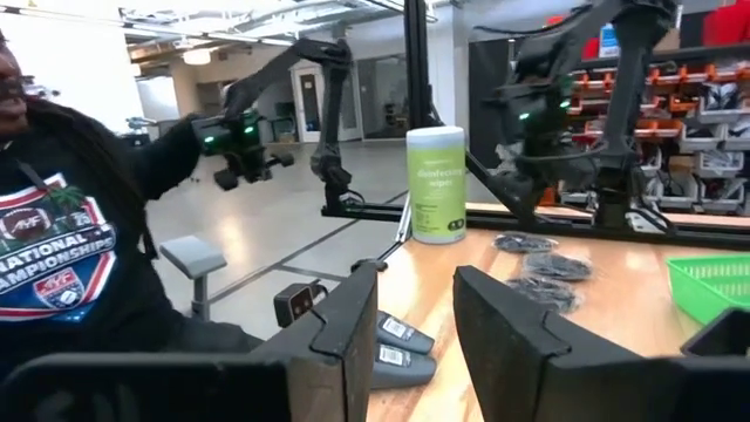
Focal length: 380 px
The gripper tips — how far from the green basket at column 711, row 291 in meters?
0.447
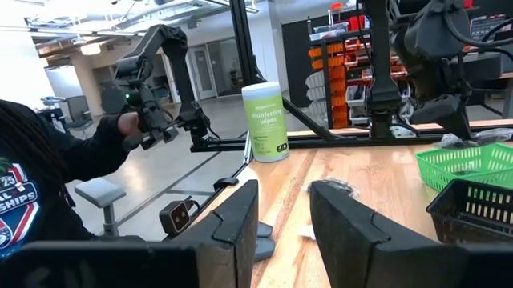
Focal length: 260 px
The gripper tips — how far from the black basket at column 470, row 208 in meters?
0.417
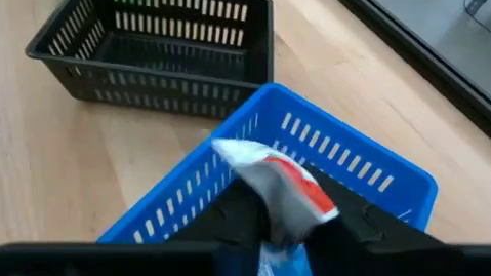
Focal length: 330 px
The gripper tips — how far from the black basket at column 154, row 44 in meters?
0.229
